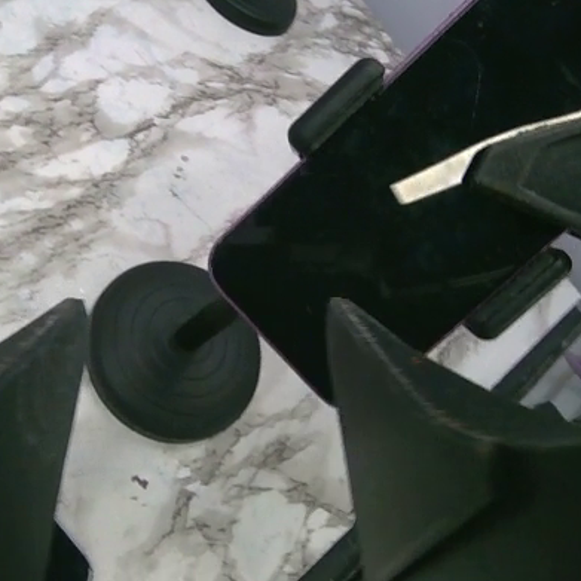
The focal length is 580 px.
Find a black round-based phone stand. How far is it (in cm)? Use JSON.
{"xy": [174, 354], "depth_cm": 34.4}
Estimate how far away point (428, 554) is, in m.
0.07
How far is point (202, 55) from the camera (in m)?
0.51
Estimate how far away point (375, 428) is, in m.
0.10
